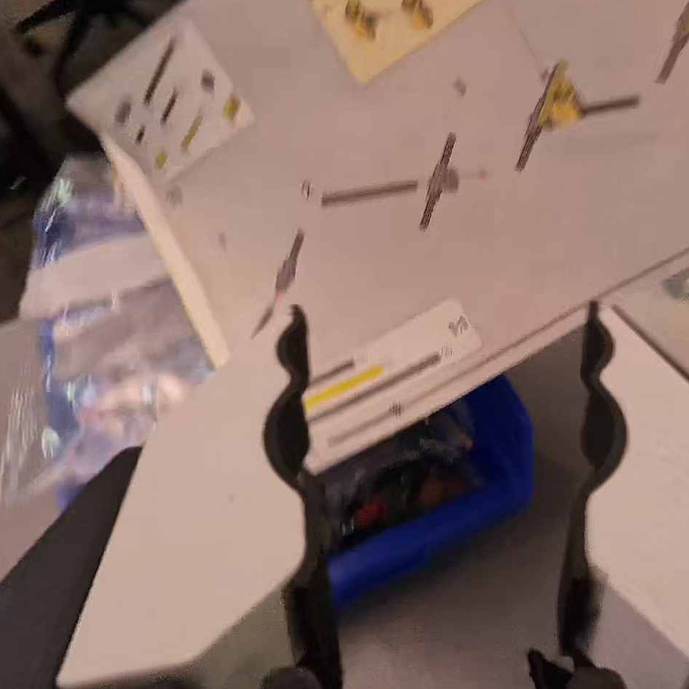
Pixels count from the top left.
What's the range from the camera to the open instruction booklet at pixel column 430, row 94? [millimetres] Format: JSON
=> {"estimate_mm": 238}
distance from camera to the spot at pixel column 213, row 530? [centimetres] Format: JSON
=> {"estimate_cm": 7.9}
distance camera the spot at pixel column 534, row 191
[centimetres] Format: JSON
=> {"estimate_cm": 23.5}
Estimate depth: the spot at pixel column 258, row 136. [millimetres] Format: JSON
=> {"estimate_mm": 260}
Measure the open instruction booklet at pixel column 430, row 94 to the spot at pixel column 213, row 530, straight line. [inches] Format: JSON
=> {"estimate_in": 8.2}
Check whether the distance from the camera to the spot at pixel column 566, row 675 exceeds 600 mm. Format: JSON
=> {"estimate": false}
